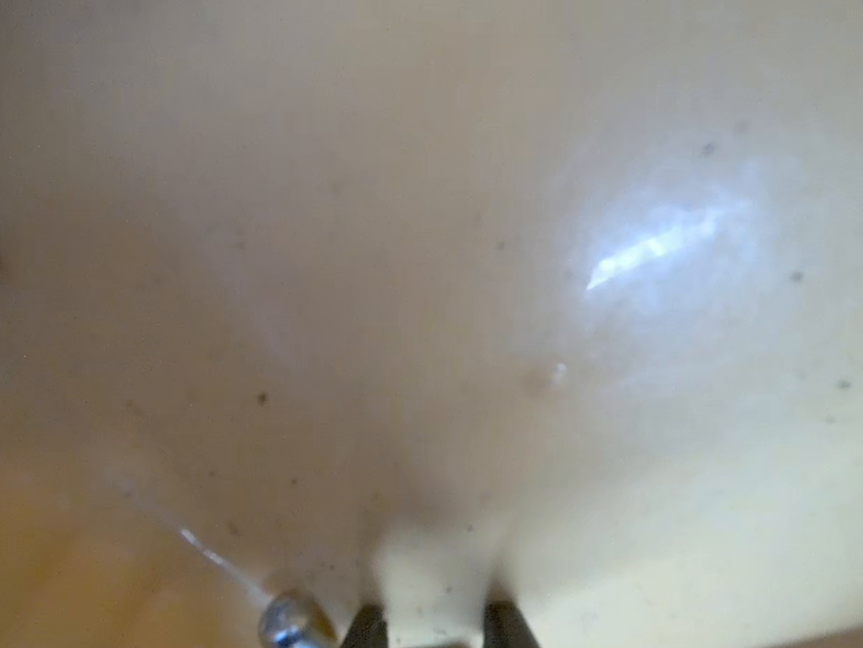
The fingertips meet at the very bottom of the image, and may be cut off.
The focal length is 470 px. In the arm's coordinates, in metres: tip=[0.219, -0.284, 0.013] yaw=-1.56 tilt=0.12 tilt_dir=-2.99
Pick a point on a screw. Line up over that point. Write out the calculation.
Screw: pixel (292, 625)
Spot straight below the gripper: (429, 631)
Gap right in the picture ≈ -0.026 m
Gap up in the picture ≈ 0.010 m
Picture right, in the arm's axes = (cos(yaw), sin(yaw)) = (cos(-1.56), sin(-1.56)) = (0.011, -1.000)
Picture up, in the arm's axes = (-sin(yaw), cos(yaw)) = (1.000, 0.011)
Move = gap right * picture right + gap up * picture up = -0.026 * (0.011, -1.000) + 0.010 * (1.000, 0.011) = (0.010, 0.026) m
Goal = tip + move = (0.219, -0.284) + (0.010, 0.026) = (0.229, -0.258) m
Length of the move = sqrt(0.010^2 + 0.026^2) = 0.028 m
Lined up before the move (within 0.02 m)? 0.028 >= 0.02, so no
